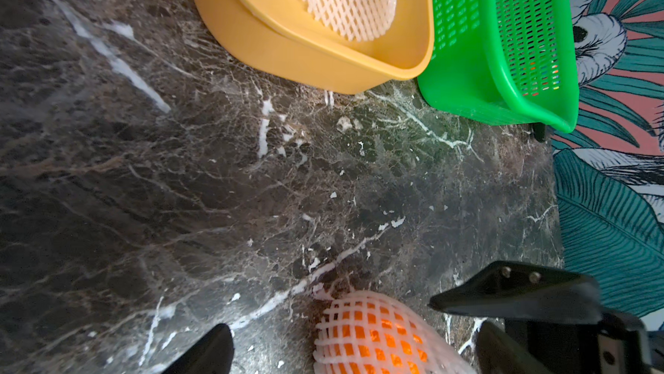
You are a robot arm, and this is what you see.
**What's the approach-axis offset to the netted orange from the fingertips?**
approx. 0.8 in

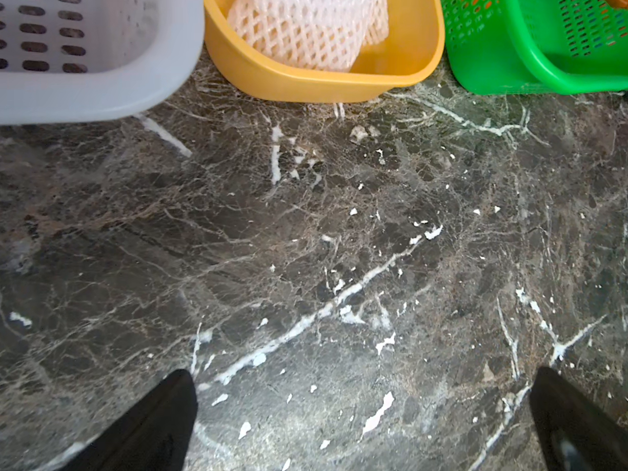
**What's the approach-axis offset to the smooth yellow tub at (317, 83) from the fingertips?**
approx. 5.4 in

